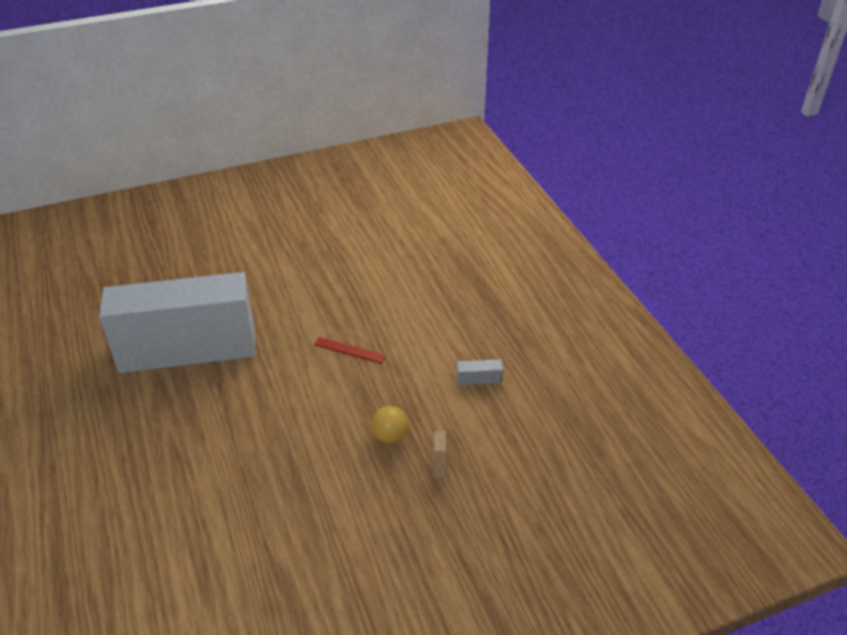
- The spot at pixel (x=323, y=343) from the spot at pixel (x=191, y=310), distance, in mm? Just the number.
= 193
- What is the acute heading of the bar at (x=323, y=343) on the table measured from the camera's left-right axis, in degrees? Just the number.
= 21
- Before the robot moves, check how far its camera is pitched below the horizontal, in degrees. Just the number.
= 43
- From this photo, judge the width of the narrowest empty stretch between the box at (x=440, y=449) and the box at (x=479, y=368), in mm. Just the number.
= 124
